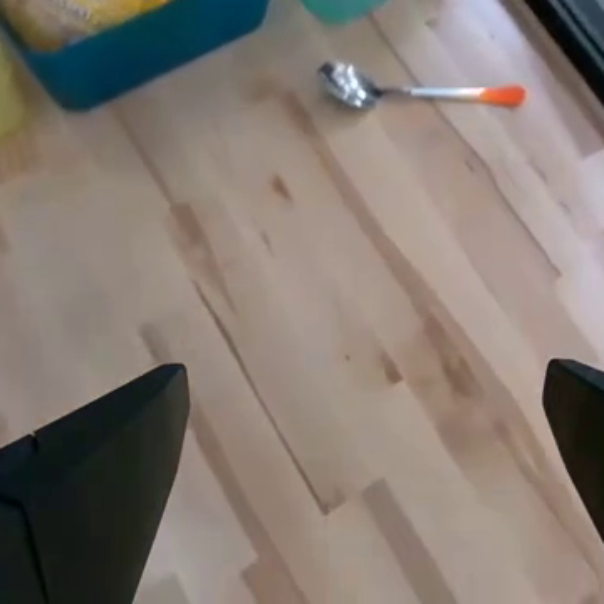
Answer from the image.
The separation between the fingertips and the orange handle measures 394 mm.
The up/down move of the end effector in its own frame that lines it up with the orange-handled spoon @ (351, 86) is 60 mm up.
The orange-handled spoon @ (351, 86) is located 343 mm from the end effector's fingertips.
